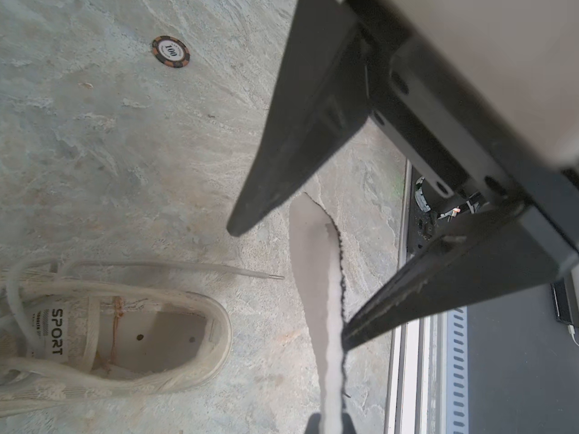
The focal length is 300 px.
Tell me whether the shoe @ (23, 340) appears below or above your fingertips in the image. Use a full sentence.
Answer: In the image, the shoe @ (23, 340) is above the fingertips.
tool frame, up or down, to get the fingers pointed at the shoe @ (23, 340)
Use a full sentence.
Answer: To aim directly at the shoe @ (23, 340), the end effector must shift, in its own frame, down.
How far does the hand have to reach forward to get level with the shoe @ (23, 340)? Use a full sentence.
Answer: The approach depth from the fingertips to the shoe @ (23, 340) is about 7.1 centimeters.
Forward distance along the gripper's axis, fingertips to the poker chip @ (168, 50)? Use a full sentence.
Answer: Along the tool axis, the poker chip @ (168, 50) sits beyond the tool tip by 35.3 centimeters.
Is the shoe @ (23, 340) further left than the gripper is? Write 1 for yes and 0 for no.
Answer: 1
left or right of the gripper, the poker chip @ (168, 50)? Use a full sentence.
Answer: With the gripper as reference, the poker chip @ (168, 50) sits to the left.
